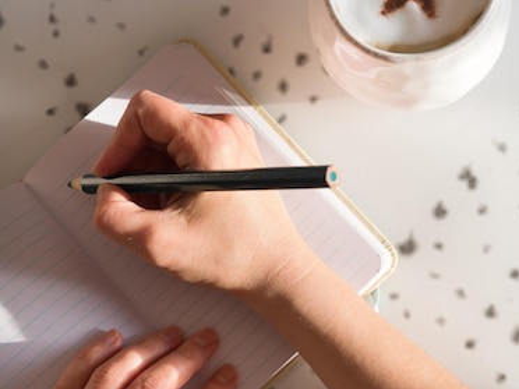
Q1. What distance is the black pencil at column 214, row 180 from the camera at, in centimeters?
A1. Looks like 60.9 centimeters.

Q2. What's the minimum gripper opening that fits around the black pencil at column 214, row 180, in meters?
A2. Approximately 0.008 meters.

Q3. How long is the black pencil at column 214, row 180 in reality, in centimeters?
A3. It's about 12.5 centimeters long.

